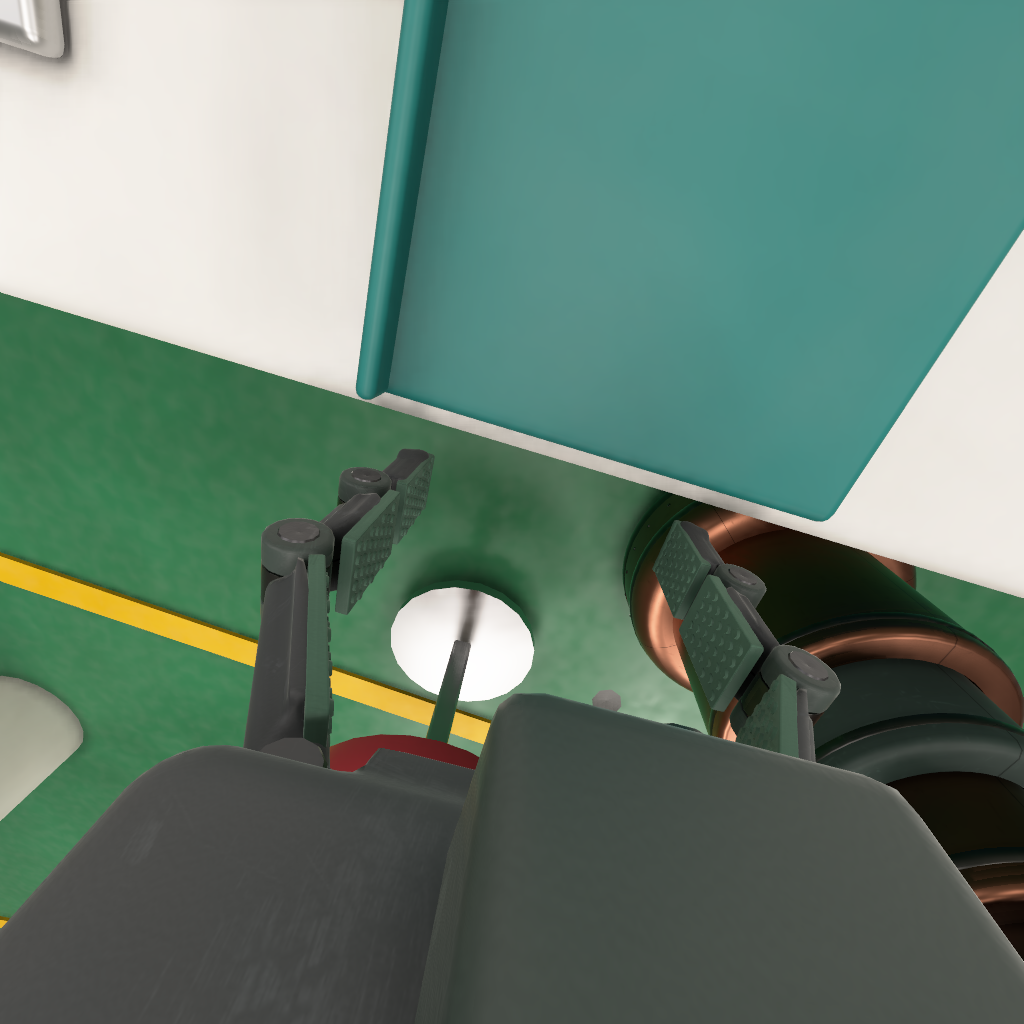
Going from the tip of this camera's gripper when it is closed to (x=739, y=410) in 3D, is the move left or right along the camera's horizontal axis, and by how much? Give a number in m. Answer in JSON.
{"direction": "right", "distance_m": 0.030}

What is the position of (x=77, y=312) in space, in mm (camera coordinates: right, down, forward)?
(-149, -68, 154)

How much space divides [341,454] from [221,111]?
3.057ft

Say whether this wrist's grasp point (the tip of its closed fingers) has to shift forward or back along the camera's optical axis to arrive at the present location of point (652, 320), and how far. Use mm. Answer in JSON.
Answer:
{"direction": "back", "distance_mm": 91}

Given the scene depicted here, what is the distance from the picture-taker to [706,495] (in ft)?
0.52

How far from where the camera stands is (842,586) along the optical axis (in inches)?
24.41

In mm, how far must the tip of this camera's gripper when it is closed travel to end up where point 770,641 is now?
81

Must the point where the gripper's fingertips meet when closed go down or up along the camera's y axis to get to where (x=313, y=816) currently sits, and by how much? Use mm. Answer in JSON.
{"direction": "down", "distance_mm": 21}

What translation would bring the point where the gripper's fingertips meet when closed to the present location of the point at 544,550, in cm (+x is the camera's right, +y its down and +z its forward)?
(6.3, 8.4, 89.1)

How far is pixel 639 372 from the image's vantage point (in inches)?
3.33

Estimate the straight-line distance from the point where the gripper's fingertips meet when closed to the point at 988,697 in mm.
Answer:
733

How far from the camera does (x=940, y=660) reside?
21.42 inches

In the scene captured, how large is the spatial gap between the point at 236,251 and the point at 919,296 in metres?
0.17

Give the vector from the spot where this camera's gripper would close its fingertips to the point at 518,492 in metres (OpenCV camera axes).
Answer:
(0.001, -0.050, 0.835)

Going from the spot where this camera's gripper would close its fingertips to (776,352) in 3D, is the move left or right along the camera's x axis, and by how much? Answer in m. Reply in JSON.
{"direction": "right", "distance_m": 0.034}

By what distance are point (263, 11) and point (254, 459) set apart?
1054 mm

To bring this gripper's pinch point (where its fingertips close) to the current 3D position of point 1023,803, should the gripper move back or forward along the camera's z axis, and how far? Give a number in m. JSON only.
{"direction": "forward", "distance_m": 0.267}

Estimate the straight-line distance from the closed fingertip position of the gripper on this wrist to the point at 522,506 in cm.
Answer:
84.8

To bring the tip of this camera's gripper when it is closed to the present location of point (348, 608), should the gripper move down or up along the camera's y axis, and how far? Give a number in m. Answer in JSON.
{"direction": "down", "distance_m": 0.019}

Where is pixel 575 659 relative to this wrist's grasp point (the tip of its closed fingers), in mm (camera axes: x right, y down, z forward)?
(155, 383, 1020)
